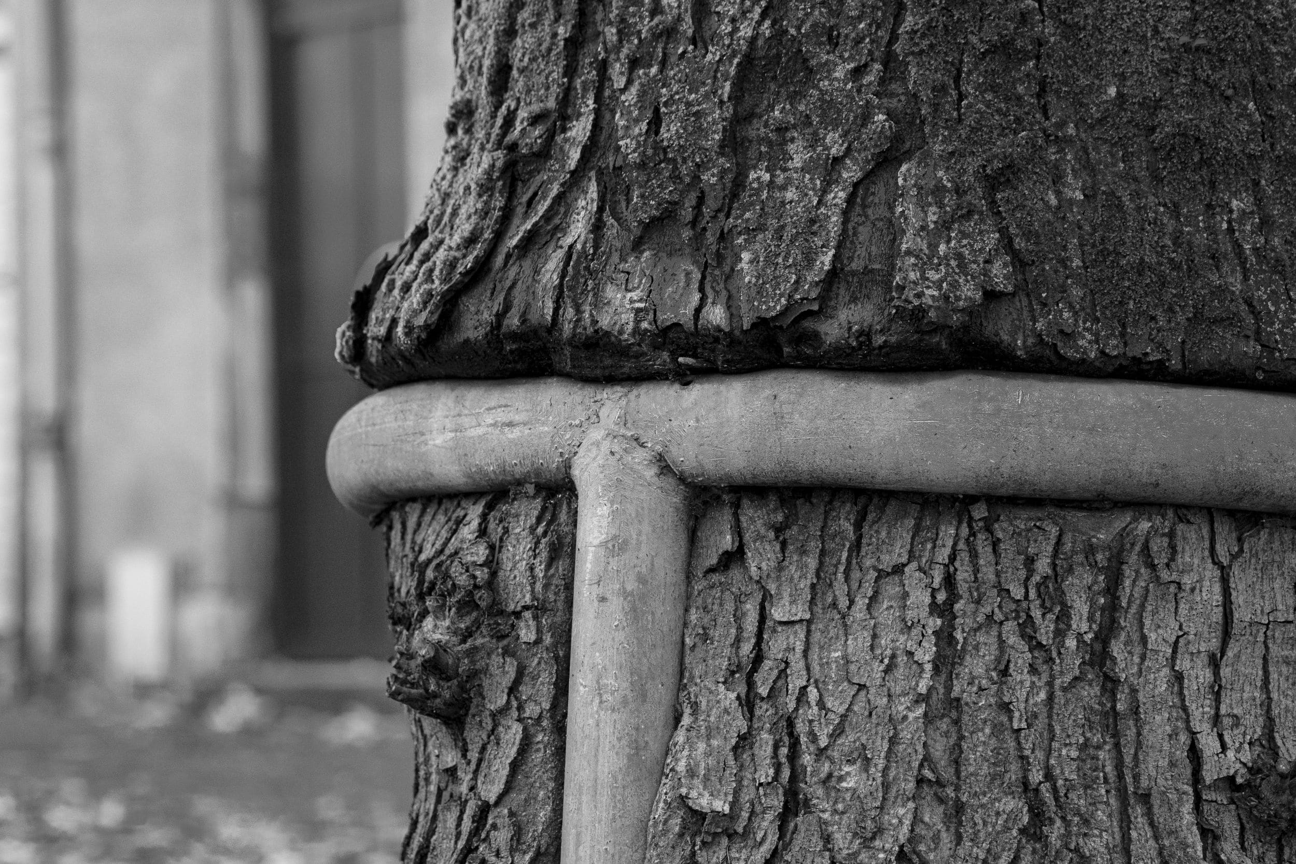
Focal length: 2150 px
* **the knot on trunk at pixel x=444, y=636 distance to camera:** 0.83 m.
* **range to point x=831, y=121:** 0.79 m.
* **depth to point x=556, y=298:** 0.81 m.
* **Euclidean the knot on trunk at pixel x=444, y=636–point x=556, y=298:** 0.14 m.
* **point x=596, y=641 observed depth:** 0.79 m.
* **range to point x=1017, y=91:** 0.79 m.
